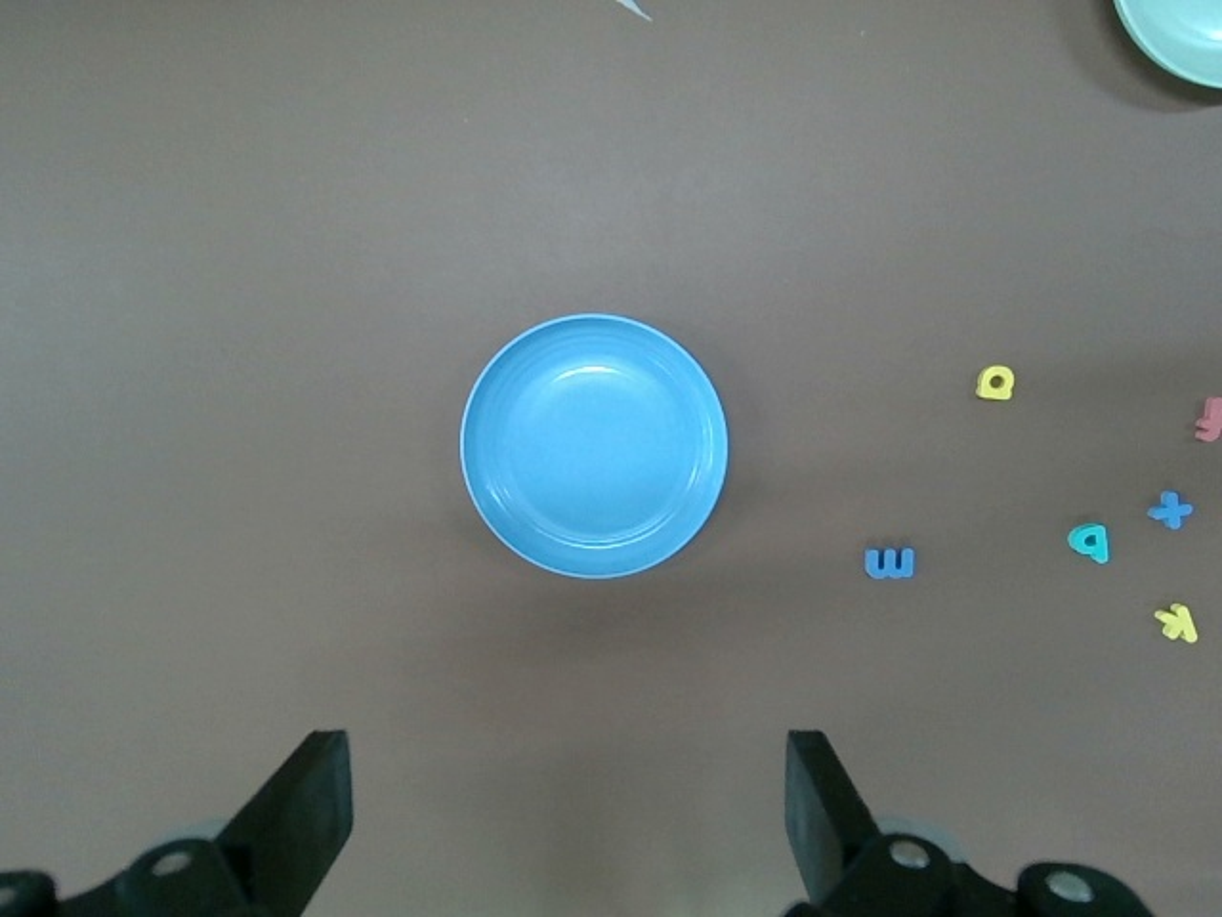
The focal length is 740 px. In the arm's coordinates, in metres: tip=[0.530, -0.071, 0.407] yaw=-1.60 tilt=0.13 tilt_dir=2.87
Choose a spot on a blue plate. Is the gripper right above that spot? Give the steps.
Blue plate: pixel (596, 444)
Where the gripper would land: (619, 435)
Gap right in the picture ≈ -0.018 m
Gap up in the picture ≈ -0.007 m
Picture right, in the arm's axes = (cos(yaw), sin(yaw)) = (cos(-1.60), sin(-1.60)) = (-0.029, -1.000)
Picture up, in the arm's axes = (-sin(yaw), cos(yaw)) = (1.000, -0.029)
Move = gap right × picture right + gap up × picture up = -0.018 × (-0.029, -1.000) + (-0.007) × (1.000, -0.029) = (-0.006, 0.018) m
Target = tip + move = (0.530, -0.071) + (-0.006, 0.018) = (0.524, -0.053) m
Distance to move = √((-0.006)² + 0.018²) = 0.019 m
Lined up (within 0.02 m)? 0.019 < 0.02, so yes
